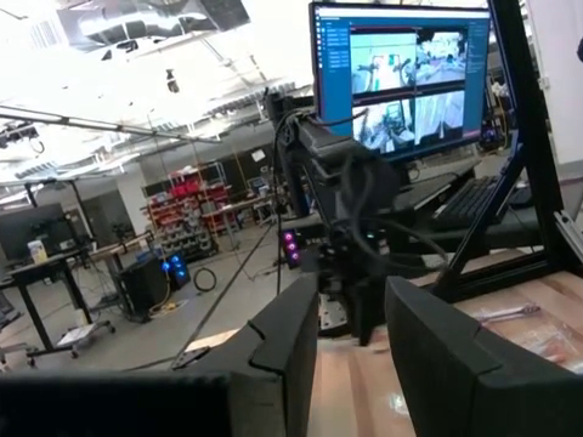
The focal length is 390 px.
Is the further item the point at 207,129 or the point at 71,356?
the point at 207,129

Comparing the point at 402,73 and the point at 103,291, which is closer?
the point at 402,73

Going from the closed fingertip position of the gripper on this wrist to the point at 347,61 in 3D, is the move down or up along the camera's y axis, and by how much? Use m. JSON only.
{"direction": "up", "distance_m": 0.421}

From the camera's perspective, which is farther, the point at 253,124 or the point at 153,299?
the point at 253,124

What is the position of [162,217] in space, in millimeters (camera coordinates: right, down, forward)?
(-1777, -8, 5555)

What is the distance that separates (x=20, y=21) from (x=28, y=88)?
67.7cm

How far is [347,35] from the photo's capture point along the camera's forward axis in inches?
38.66

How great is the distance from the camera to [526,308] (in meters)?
0.681

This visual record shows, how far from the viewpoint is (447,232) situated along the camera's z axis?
126.7 centimetres

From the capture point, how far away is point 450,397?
0.065 m

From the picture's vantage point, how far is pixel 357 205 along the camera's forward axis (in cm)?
47.8

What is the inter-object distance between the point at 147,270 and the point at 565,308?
168.31 inches

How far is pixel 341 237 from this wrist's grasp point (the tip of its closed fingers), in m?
0.382

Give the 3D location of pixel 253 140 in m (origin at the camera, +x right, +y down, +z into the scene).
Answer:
(-0.539, -1.123, 5.704)

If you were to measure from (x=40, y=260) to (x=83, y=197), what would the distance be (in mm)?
1670

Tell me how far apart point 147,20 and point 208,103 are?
1.614 meters

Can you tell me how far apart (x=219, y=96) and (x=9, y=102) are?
2.270 m

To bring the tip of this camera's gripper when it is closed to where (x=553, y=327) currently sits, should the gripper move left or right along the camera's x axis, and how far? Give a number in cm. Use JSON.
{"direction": "right", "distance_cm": 40.2}

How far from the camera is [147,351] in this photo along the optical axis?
3392mm

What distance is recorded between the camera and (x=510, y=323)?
0.653 metres

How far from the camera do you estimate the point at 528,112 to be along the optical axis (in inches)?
27.33

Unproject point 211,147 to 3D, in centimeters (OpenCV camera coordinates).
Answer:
(-111.4, -100.4, 565.1)

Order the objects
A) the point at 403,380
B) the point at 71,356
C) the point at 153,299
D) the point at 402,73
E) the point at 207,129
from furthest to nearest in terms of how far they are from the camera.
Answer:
the point at 207,129 → the point at 153,299 → the point at 71,356 → the point at 402,73 → the point at 403,380

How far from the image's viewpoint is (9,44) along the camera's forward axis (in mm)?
3621

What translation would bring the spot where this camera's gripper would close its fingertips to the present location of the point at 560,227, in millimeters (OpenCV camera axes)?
(514, -2, 631)

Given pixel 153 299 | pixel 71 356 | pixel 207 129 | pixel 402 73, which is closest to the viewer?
pixel 402 73

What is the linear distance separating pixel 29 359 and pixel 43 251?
1.053 m
